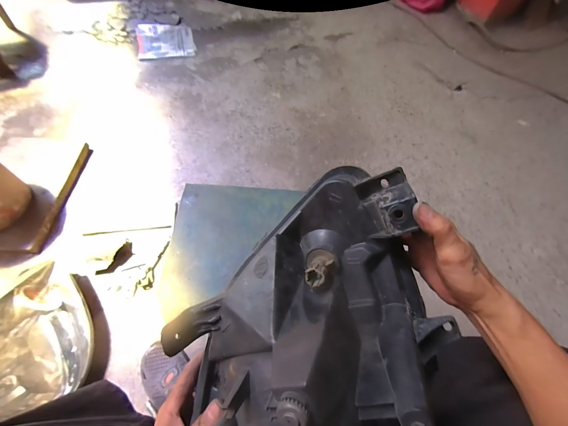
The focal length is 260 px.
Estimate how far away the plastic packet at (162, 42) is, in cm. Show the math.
Edge pixels: (137, 42), (193, 37)
Actual size ≈ 31.9 cm
Apparent size = √((193 - 137)² + (42 - 37)²) = 56 px
Distance from the camera = focal length · actual size / apparent size = 260 · 31.9 / 56 = 148.1 cm
